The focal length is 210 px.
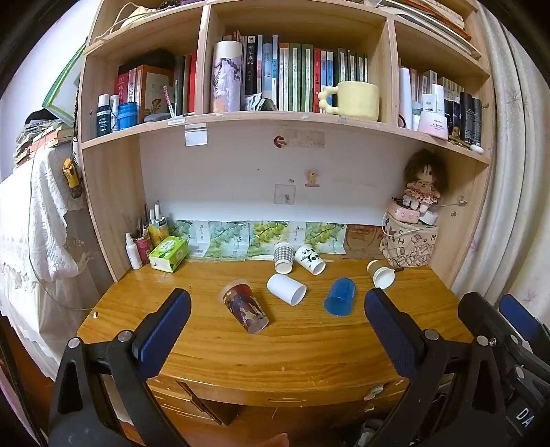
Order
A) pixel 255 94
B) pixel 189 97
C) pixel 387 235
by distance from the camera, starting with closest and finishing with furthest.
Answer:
1. pixel 255 94
2. pixel 189 97
3. pixel 387 235

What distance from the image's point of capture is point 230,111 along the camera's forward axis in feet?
1.20

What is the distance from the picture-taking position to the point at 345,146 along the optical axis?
0.63 metres

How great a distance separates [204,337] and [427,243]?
29.91 inches

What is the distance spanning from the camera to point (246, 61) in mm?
391

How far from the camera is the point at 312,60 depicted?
1.288ft

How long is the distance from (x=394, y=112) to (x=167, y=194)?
761 millimetres

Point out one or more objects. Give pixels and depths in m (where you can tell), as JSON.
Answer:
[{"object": "dark patterned cup", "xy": [245, 306], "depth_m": 0.433}, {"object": "checked cup", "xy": [284, 258], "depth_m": 0.629}, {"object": "brown paper cup", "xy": [380, 273], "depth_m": 0.556}, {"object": "yellow mug", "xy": [354, 100], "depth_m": 0.340}, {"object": "curtain", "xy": [509, 206]}, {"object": "doll", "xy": [425, 182], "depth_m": 0.578}]

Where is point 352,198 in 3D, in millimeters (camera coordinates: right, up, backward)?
(274, 111, -710)

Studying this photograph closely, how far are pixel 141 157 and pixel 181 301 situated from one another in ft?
2.58

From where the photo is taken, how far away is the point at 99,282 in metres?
0.52

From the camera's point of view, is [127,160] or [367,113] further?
[127,160]

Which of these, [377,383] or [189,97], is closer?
[377,383]

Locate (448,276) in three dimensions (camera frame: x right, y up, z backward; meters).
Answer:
(0.603, -0.162, -0.540)

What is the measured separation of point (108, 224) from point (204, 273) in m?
0.35

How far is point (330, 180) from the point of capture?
0.69m

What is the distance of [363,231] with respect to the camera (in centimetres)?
76.4

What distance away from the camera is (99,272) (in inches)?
20.13
